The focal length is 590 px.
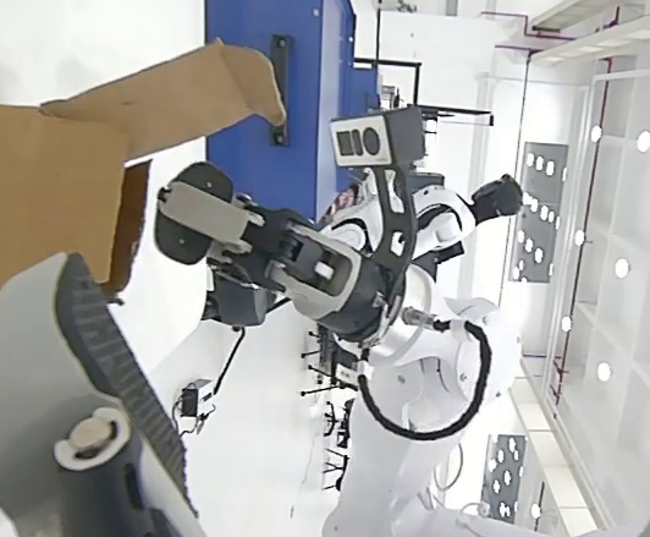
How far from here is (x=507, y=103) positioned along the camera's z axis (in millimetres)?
7404

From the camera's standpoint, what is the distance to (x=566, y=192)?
24.773ft

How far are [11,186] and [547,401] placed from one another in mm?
8260

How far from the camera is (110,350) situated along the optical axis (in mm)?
101

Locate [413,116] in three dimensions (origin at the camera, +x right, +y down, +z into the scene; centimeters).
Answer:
(5.5, -9.5, 36.3)

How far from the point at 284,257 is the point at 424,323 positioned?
0.111m

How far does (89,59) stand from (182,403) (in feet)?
7.860

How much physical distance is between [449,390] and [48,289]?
1.162 feet

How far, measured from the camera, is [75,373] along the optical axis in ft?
0.299

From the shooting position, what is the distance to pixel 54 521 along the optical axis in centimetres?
8.2

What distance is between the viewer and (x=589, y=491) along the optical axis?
22.716ft

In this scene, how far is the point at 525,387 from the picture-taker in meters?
7.759

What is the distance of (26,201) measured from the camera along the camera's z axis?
28.0cm

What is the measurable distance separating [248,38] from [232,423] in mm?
3112

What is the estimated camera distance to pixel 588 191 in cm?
748.4

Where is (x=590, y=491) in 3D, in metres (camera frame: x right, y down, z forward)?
(3.342, 2.831, 6.921)

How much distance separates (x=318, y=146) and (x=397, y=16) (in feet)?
23.467

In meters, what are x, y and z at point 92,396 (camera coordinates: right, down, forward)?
(-0.034, 0.019, 0.091)
